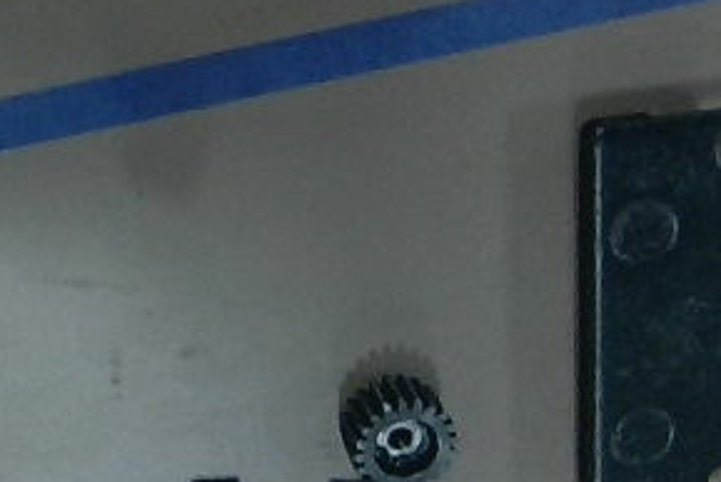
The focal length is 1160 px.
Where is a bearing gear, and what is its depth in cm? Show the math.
Position in the image: (395, 420)
Edges: (366, 385), (426, 480)
Size in pixels = √((426 − 366)² + (480 − 385)²) = 112 px
Actual size ≈ 2.2 cm
Distance from the camera = focal length × actual size / size in pixels = 1160 × 2.2 / 112 = 22.8 cm
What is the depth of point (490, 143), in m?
0.227
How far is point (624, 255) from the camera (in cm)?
22.6
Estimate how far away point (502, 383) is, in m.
0.242
